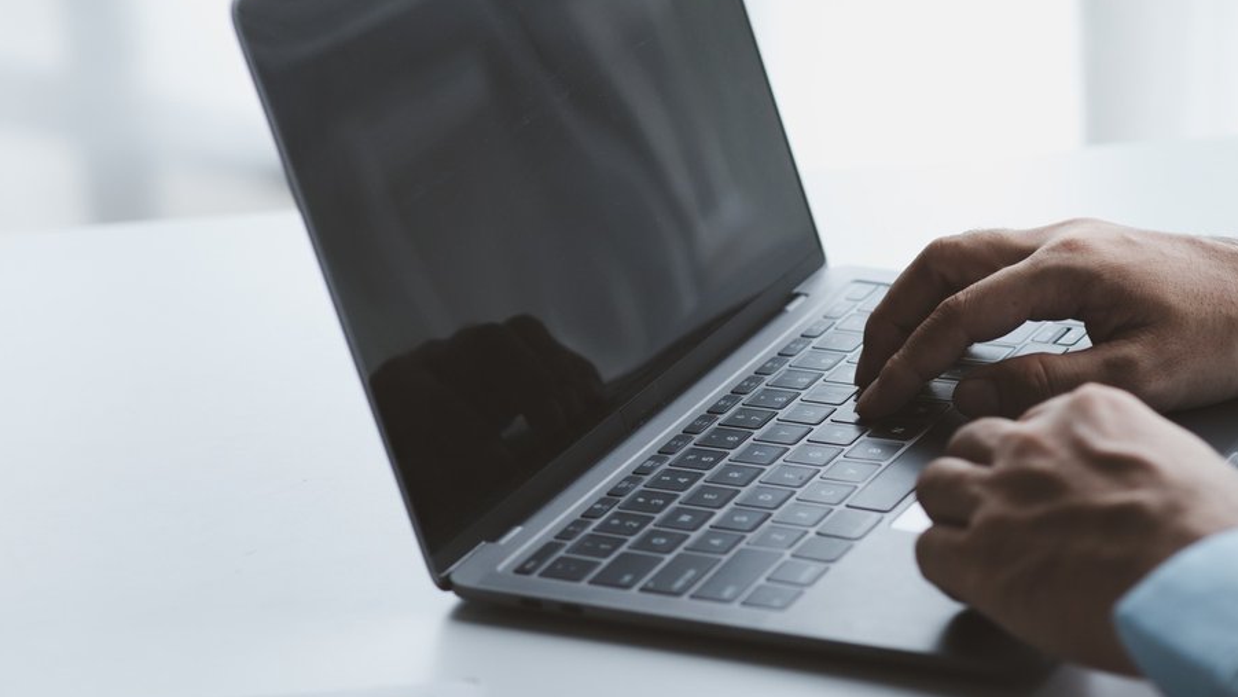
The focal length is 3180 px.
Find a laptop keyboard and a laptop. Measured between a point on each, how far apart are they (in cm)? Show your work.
Laptop keyboard: pixel (768, 476), depth ≈ 122.6 cm
Laptop: pixel (603, 259), depth ≈ 128.0 cm
Offset in the image plane ≈ 10.8 cm
Depth offset = 128.0 − 122.6 = 5.4 cm
Straight-line distance = √(offset in the image plane² + depth offset²) = √(10.8² + 5.4²) = 12.1 cm
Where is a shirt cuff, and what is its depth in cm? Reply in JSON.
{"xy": [1230, 613], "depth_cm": 102.8}
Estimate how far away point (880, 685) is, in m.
1.108
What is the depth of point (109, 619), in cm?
118.8
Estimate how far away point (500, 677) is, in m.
1.136
